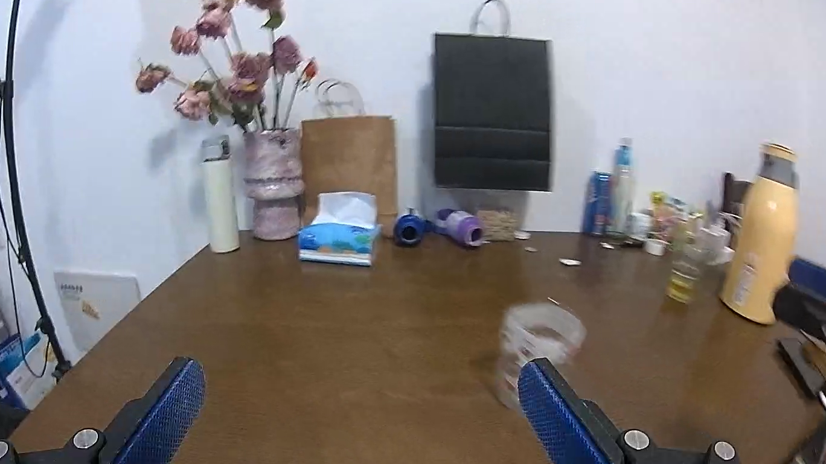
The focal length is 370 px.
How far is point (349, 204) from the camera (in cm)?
70.3
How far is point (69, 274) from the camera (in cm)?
101.0
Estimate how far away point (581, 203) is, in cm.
85.7
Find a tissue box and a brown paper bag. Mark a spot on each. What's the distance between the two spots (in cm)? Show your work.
Tissue box: at (344, 231), depth ~ 67.2 cm
Brown paper bag: at (348, 152), depth ~ 79.6 cm
Offset in the image plane ~ 18.2 cm
Depth offset = 79.6 - 67.2 = 12.4 cm
Straight-line distance = sqrt(offset in the image plane**2 + depth offset**2) = sqrt(18.2**2 + 12.4**2) = 22.0 cm
